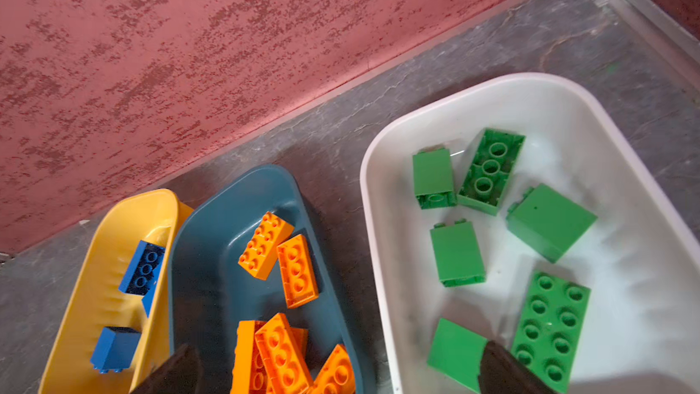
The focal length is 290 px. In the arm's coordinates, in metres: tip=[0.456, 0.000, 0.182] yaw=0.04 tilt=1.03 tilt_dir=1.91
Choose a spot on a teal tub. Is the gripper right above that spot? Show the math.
Teal tub: pixel (215, 199)
Going straight down, the gripper lands at: (413, 362)
Gap right in the image ≈ -0.186 m
Gap up in the image ≈ 0.148 m
Image right, in the arm's axes = (cos(yaw), sin(yaw)) = (cos(0.04), sin(0.04)) = (0.999, 0.040)
Image up, in the arm's axes = (-sin(yaw), cos(yaw)) = (-0.040, 0.999)
Move = gap right · image right + gap up · image up = -0.186 · (0.999, 0.040) + 0.148 · (-0.040, 0.999) = (-0.192, 0.140) m
New position = tip + move = (0.456, 0.000) + (-0.192, 0.140) = (0.264, 0.140) m
Length of the move = √((-0.192)² + 0.140²) = 0.238 m
Lined up (within 0.02 m)? 0.238 ≥ 0.02, so no
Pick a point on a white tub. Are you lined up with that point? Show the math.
White tub: pixel (372, 199)
Going straight down, the gripper lands at: (413, 362)
Gap right in the image ≈ -0.014 m
Gap up in the image ≈ 0.110 m
Image right, in the arm's axes = (cos(yaw), sin(yaw)) = (cos(0.04), sin(0.04)) = (0.999, 0.040)
Image up, in the arm's axes = (-sin(yaw), cos(yaw)) = (-0.040, 0.999)
Move = gap right · image right + gap up · image up = -0.014 · (0.999, 0.040) + 0.110 · (-0.040, 0.999) = (-0.018, 0.109) m
New position = tip + move = (0.456, 0.000) + (-0.018, 0.109) = (0.438, 0.109) m
Length of the move = √((-0.018)² + 0.109²) = 0.110 m
Lined up (within 0.02 m)? 0.110 ≥ 0.02, so no
